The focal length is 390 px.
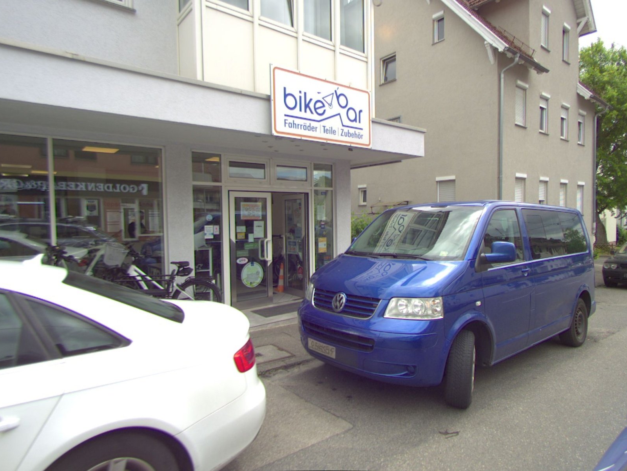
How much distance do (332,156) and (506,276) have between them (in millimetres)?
4949

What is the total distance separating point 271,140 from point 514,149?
9.49 m

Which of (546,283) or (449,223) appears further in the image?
(449,223)

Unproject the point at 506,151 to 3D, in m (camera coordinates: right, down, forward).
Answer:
(6.16, -2.57, 12.13)

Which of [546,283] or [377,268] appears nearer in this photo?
[377,268]

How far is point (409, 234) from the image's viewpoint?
554 cm

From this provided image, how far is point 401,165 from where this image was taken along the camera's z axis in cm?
1488

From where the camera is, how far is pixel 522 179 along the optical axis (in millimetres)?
12769

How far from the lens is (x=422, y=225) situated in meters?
5.55

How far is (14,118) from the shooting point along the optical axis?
4.76 metres

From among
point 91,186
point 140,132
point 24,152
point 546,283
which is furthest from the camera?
point 91,186

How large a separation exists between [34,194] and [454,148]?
18.9 meters

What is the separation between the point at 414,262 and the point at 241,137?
144 inches

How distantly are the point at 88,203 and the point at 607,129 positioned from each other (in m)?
30.5

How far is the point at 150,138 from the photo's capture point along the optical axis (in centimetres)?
598

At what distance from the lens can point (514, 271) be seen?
3948 millimetres

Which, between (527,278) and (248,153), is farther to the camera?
(248,153)

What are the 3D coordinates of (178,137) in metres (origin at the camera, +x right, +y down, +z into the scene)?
(-2.06, -1.45, 6.06)

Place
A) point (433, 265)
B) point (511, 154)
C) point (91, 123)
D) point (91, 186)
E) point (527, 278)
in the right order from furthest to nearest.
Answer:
point (511, 154) → point (91, 186) → point (91, 123) → point (527, 278) → point (433, 265)

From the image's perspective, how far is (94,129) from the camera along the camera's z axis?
5352mm

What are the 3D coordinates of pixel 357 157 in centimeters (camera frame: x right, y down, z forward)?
(97, -162, 842)

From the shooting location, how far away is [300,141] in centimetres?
646

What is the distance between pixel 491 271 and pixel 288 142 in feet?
13.2
